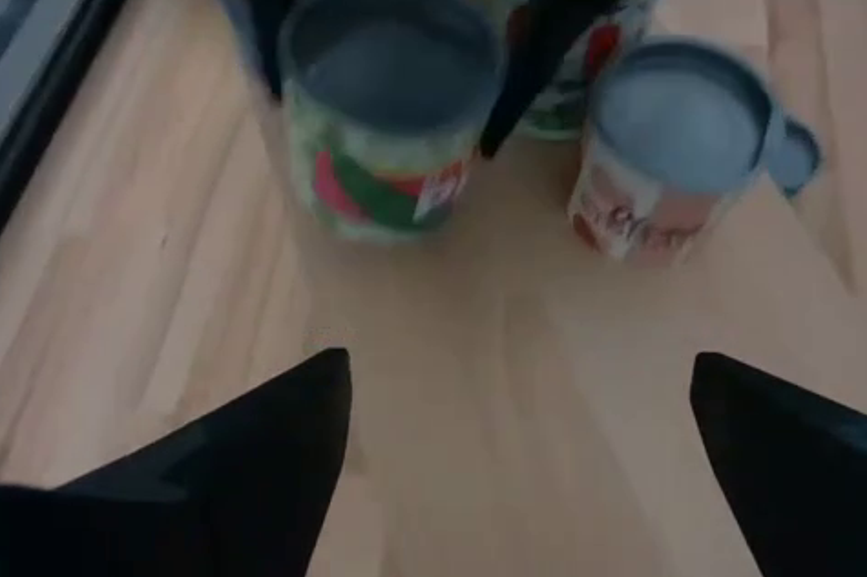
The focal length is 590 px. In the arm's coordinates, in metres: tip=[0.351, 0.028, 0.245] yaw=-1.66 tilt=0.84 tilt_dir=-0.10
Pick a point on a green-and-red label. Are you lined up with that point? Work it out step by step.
Green-and-red label: pixel (389, 150)
Going straight down, the gripper lands at: (507, 482)
Offset right in the picture ≈ -0.033 m
Offset up in the picture ≈ 0.068 m
Picture right, in the arm's axes = (cos(yaw), sin(yaw)) = (cos(-1.66), sin(-1.66)) = (-0.089, -0.996)
Picture up, in the arm's axes = (-sin(yaw), cos(yaw)) = (0.996, -0.089)
Move = offset right × picture right + offset up × picture up = -0.033 × (-0.089, -0.996) + 0.068 × (0.996, -0.089) = (0.071, 0.027) m
Goal = tip + move = (0.351, 0.028) + (0.071, 0.027) = (0.422, 0.055) m
Distance to move = √(0.071² + 0.027²) = 0.076 m
Lined up (within 0.02 m)? 0.076 ≥ 0.02, so no
